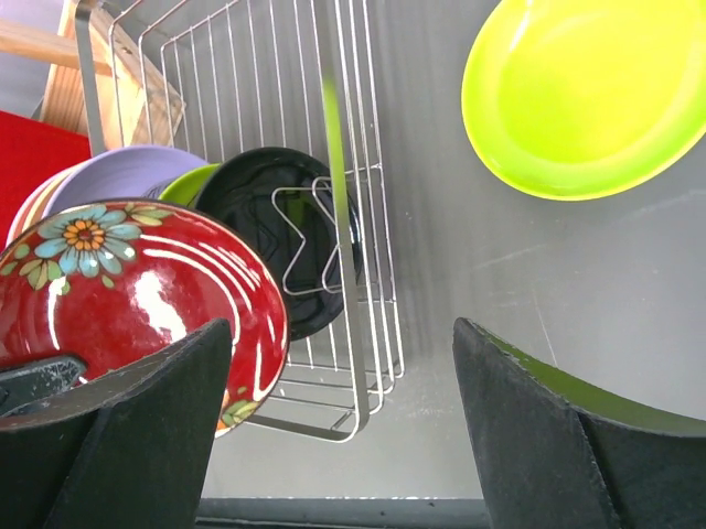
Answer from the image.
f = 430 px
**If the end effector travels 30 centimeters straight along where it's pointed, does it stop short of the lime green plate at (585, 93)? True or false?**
False

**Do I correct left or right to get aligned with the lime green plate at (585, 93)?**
Right for the lime green plate at (585, 93).

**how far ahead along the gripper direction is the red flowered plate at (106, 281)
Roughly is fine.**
Something like 7 centimeters.

